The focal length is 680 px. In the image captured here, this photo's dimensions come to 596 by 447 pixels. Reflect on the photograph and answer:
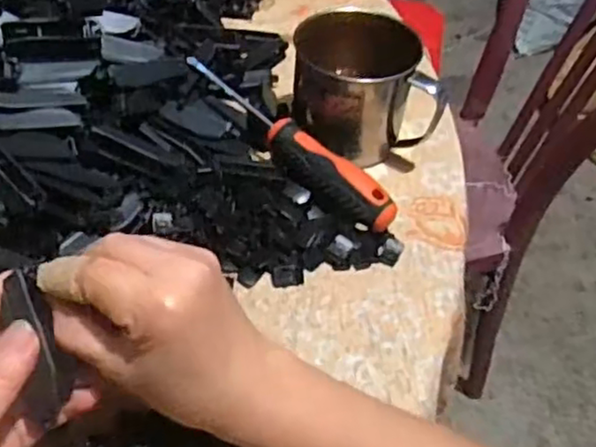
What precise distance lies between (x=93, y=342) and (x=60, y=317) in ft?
0.07

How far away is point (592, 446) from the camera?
1.20 meters

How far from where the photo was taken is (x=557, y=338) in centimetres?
128.1

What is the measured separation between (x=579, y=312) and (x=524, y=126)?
505 mm

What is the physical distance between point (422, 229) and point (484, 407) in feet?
2.68

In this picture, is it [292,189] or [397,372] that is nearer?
[397,372]

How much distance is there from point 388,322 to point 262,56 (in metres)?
0.27

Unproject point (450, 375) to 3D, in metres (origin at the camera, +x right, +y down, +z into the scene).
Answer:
(0.260, 0.259, 1.219)

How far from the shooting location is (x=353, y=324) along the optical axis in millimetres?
442

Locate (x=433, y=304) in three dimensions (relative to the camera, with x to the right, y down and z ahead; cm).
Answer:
(8.7, 5.1, 45.5)

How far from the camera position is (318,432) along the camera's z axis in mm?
325

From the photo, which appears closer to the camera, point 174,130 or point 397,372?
point 397,372

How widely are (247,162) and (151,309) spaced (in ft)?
0.77

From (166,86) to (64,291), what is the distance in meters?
0.27

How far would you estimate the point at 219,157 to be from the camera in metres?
0.50

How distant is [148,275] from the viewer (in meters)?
0.29

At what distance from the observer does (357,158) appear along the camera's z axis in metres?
0.53

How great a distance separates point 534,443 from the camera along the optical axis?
1196 millimetres

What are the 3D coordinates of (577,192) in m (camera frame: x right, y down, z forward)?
(0.592, -0.071, 1.497)

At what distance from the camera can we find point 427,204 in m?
0.51
